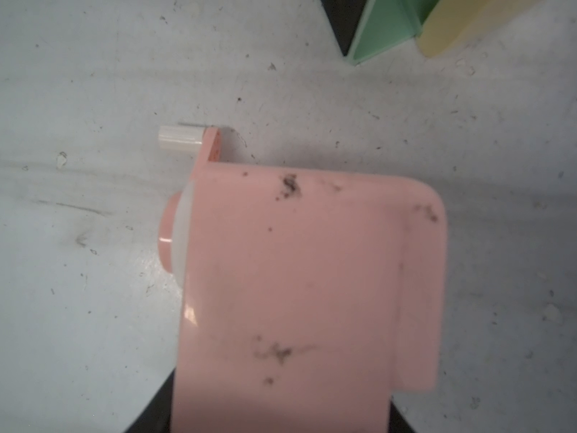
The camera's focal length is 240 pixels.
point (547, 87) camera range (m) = 0.11
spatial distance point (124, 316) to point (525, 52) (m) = 0.21
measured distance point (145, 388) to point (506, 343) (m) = 0.16
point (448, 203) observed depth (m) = 0.11
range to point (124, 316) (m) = 0.11
